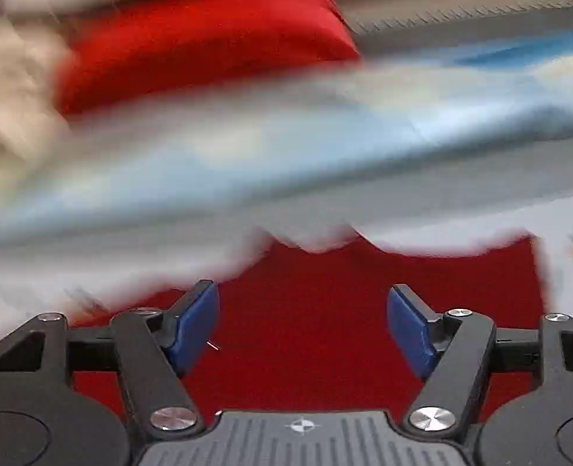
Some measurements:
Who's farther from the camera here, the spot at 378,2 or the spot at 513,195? The spot at 378,2 is the farther one.
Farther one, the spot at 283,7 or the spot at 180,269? the spot at 283,7
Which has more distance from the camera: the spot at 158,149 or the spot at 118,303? The spot at 158,149 is the farther one.
